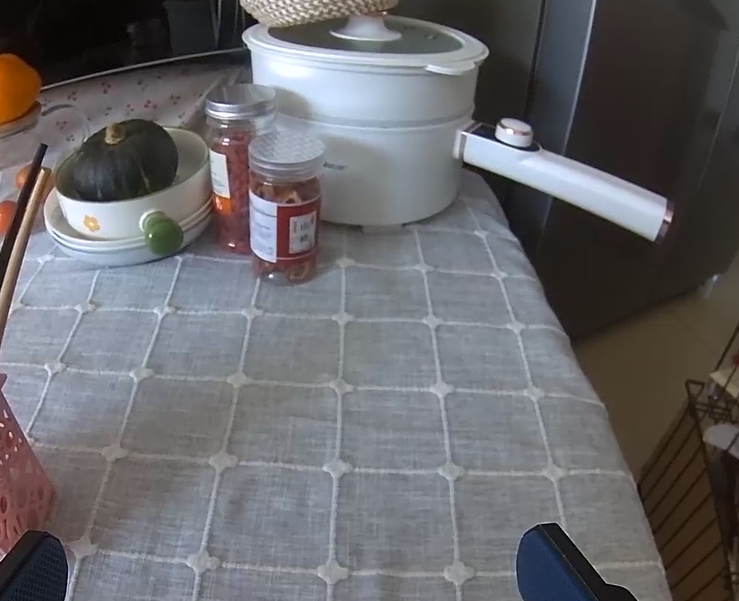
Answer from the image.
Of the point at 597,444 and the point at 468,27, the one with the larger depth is the point at 468,27.
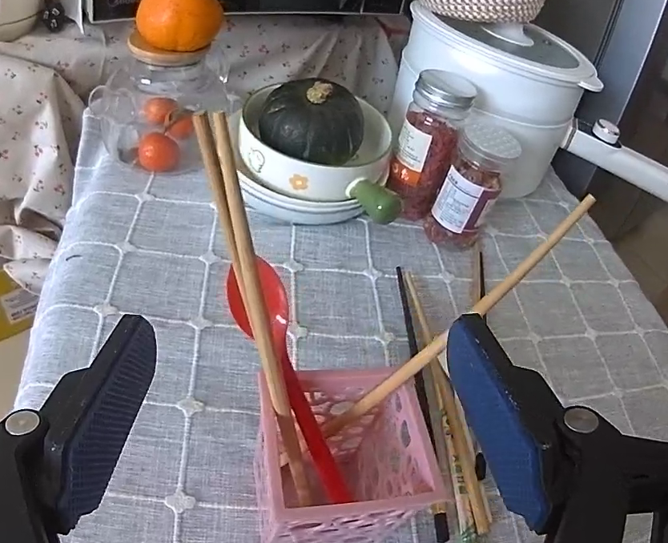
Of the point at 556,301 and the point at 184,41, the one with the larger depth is the point at 556,301.
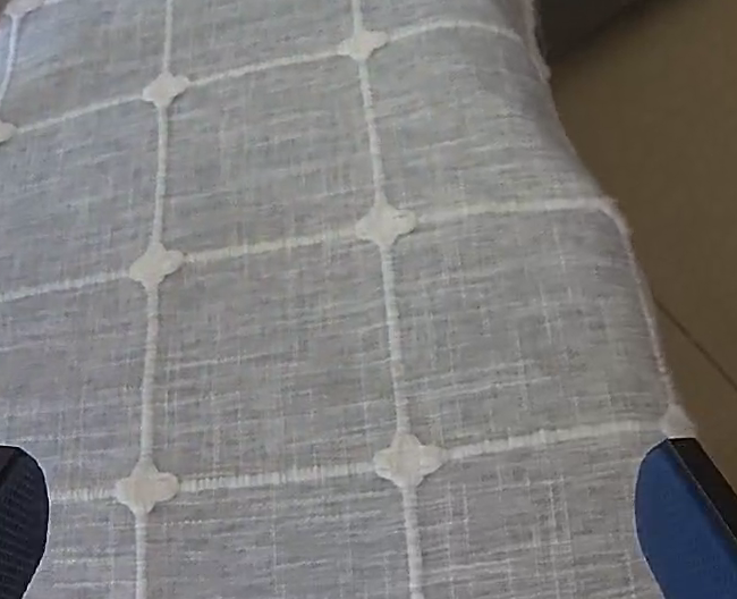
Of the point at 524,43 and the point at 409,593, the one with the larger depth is the point at 524,43.
